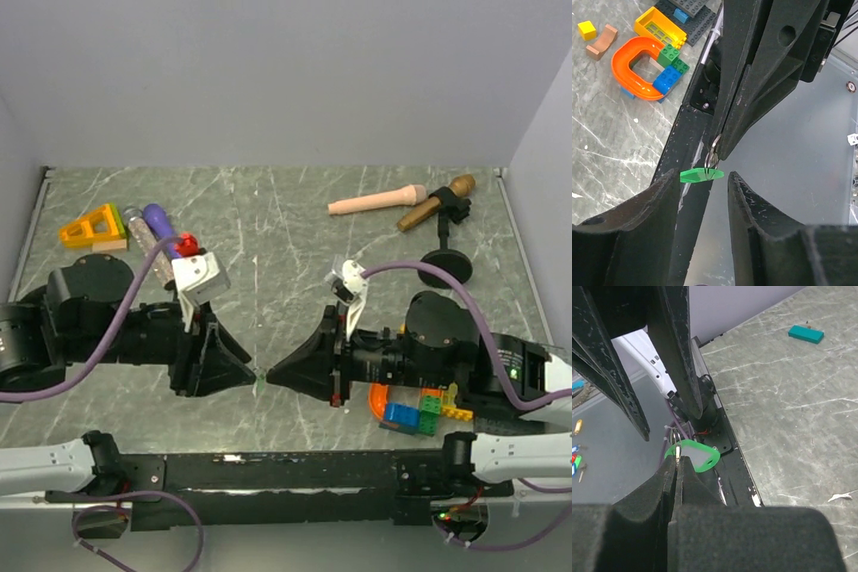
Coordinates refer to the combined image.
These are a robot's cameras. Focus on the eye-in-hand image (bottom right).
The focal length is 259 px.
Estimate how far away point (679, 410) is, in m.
0.49
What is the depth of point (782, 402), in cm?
54.6
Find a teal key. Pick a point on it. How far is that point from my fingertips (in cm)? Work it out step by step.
Where the fingertips would meet: pixel (677, 460), depth ≈ 14.9 cm
Teal key: pixel (806, 333), depth ≈ 58.7 cm
Ahead = object depth − fingertip depth = 58.7 − 14.9 = 43.8 cm
Right of the fingertips ≈ 27.6 cm
Down from the fingertips ≈ -23.3 cm
Straight-line distance = √(ahead² + right² + down²) = √(43.8² + 27.6² + (-23.3)²) = 56.8 cm
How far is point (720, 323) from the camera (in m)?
0.74
